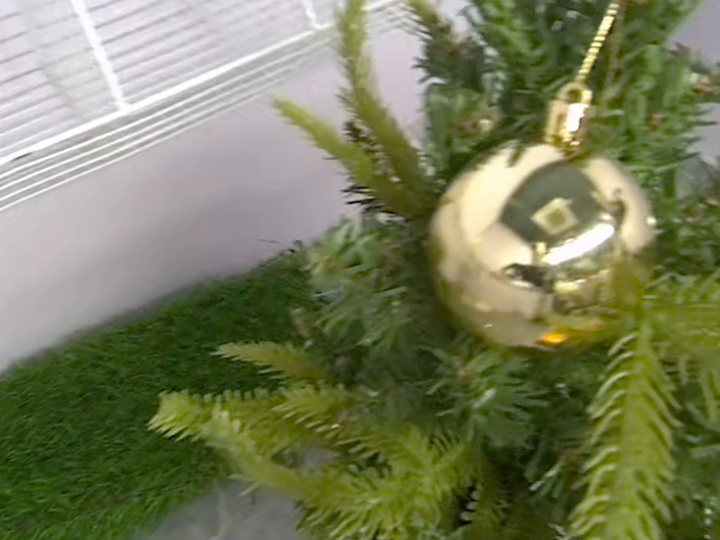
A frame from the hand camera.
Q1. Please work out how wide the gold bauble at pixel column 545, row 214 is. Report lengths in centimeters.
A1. 4.7

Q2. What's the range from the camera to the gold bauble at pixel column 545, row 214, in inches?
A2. 6.7

